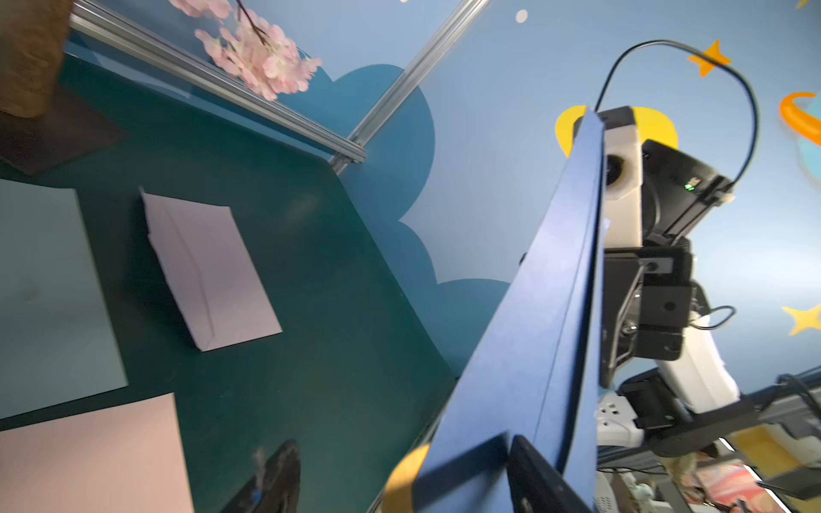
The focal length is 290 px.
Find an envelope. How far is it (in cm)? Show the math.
Pixel: (212, 278)
Edges: (178, 199), (240, 342)
Apparent size = √((240 - 178)² + (342 - 199)²) = 156 px
True size ≈ 20.7 cm
Depth = focal length × true size / apparent size = 290 × 20.7 / 156 = 38.5 cm
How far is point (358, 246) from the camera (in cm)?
70.9
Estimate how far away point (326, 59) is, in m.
0.581
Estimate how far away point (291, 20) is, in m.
0.491
